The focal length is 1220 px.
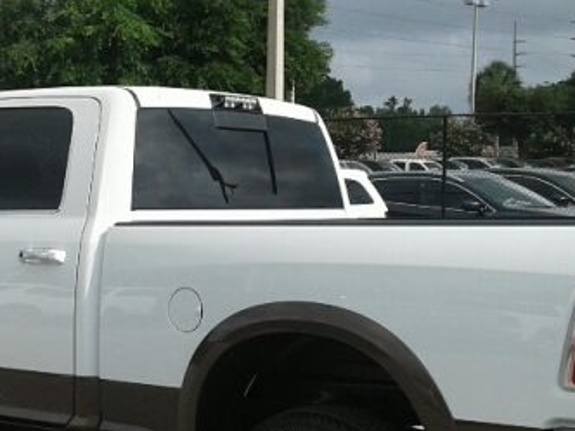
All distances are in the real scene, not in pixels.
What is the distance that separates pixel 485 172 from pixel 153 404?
13306 mm

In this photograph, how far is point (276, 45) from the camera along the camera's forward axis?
18.6m

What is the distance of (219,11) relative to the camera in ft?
110

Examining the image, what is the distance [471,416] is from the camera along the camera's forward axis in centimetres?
385

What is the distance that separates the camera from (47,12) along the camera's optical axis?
31.8 metres

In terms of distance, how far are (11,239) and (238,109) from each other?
1.27 metres

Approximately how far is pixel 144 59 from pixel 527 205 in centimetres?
1764

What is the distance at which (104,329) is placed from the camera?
463 centimetres

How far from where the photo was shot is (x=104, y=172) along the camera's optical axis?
4.87m

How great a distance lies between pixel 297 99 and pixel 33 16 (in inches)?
691

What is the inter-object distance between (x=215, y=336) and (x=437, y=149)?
16.0 meters

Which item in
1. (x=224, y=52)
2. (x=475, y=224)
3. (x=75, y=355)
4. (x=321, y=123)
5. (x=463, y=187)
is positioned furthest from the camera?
(x=224, y=52)

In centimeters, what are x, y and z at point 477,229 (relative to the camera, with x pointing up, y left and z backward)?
(-4, -60, -391)

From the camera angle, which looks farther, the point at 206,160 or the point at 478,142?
the point at 478,142

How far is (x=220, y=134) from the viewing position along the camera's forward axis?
5.47 meters

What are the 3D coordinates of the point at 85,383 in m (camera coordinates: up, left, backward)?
(-0.65, 0.78, -4.68)

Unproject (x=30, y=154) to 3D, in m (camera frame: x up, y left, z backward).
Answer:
(0.26, 1.08, -5.11)

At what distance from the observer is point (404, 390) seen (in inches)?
156

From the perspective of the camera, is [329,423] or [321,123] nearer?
[329,423]

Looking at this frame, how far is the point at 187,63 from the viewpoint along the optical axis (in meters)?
33.4

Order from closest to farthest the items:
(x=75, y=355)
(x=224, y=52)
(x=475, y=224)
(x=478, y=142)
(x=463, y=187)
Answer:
(x=475, y=224) → (x=75, y=355) → (x=463, y=187) → (x=478, y=142) → (x=224, y=52)

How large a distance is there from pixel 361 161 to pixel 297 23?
787 inches

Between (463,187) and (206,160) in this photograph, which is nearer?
(206,160)
